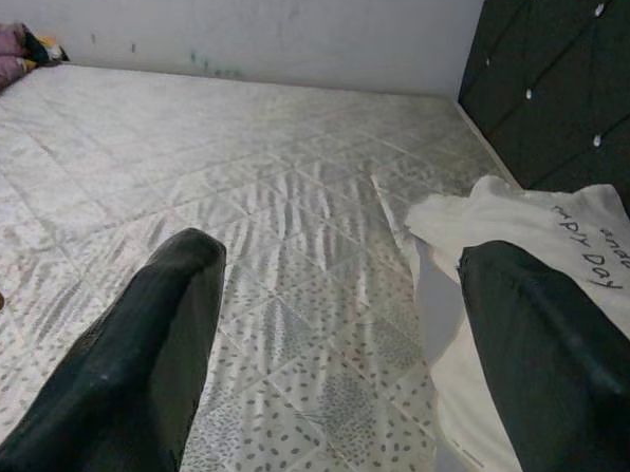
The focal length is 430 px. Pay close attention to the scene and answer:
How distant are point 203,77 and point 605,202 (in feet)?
3.766

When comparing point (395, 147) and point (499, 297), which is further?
point (395, 147)

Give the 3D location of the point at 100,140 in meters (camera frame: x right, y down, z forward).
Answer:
(-0.484, -0.215, 0.964)

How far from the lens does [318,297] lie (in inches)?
25.18

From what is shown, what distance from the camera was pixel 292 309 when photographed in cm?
61.3

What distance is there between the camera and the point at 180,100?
118.6 centimetres

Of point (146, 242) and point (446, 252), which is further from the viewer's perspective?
point (146, 242)

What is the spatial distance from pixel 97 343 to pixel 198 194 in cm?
79.4

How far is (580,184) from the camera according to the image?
75.8 cm

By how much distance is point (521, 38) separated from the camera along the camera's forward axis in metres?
0.990

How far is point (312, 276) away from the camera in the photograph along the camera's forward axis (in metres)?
0.674

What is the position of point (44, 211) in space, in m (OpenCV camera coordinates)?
(-0.471, -0.042, 0.743)

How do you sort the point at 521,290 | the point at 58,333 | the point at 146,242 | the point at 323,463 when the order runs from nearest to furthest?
the point at 521,290
the point at 323,463
the point at 58,333
the point at 146,242

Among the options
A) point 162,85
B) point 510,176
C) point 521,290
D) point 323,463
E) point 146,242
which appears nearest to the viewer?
point 521,290

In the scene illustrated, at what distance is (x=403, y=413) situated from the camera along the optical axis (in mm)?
506

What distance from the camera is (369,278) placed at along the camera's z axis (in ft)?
2.239

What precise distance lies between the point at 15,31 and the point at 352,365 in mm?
1359

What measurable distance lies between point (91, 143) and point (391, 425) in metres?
0.857

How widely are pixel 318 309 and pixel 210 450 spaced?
0.237m

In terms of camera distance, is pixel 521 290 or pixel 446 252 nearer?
pixel 521 290

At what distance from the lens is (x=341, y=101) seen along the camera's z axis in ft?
4.177

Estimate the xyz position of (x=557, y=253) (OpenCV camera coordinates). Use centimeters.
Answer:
(27.8, 2.1, 49.5)

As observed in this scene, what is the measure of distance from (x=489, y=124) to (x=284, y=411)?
0.934m
